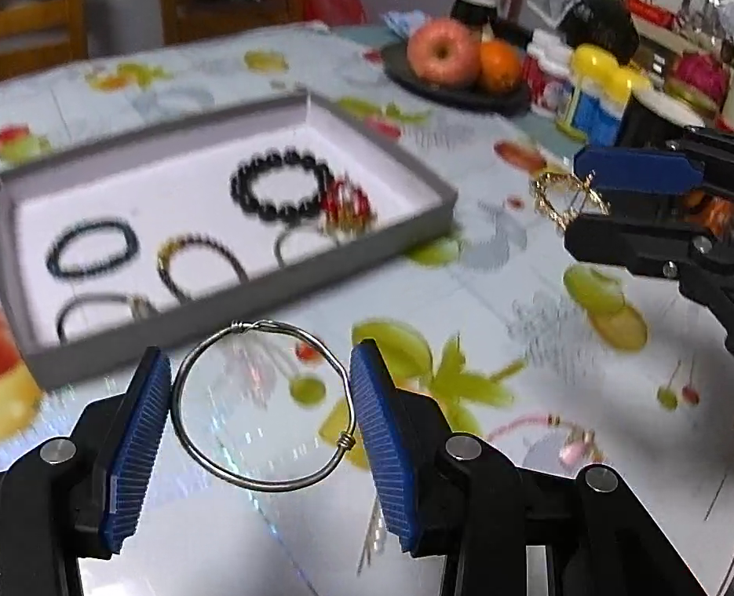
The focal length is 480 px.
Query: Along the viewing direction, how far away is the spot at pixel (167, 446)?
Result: 21.0cm
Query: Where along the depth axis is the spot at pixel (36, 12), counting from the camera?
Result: 79.7cm
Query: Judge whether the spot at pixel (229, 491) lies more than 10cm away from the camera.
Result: yes
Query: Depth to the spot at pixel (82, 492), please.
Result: 6.7cm
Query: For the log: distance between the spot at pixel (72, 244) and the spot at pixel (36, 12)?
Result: 99.5cm
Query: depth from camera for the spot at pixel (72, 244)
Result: 28.4cm
